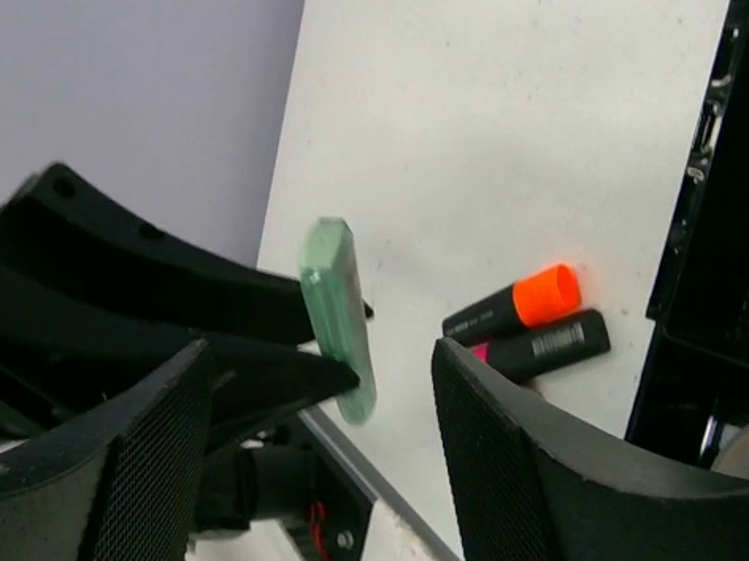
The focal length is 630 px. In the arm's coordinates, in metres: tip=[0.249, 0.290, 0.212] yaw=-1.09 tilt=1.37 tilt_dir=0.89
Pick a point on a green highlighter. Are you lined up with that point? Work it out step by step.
Green highlighter: pixel (332, 289)
Where the gripper would land if lowered vertically: (724, 364)
Offset right in the picture ≈ -0.012 m
Offset up in the picture ≈ 0.016 m
Picture right, in the arm's axes = (cos(yaw), sin(yaw)) = (cos(-1.09), sin(-1.09)) = (0.462, -0.887)
Picture up, in the arm's axes = (-sin(yaw), cos(yaw)) = (0.887, 0.462)
Move = offset right × picture right + offset up × picture up = -0.012 × (0.462, -0.887) + 0.016 × (0.887, 0.462) = (0.009, 0.018) m
New position = tip + move = (0.249, 0.290) + (0.009, 0.018) = (0.258, 0.308) m
Distance to move = √(0.009² + 0.018²) = 0.02012 m
Lined up (within 0.02 m)? 0.02012 ≥ 0.02, so no
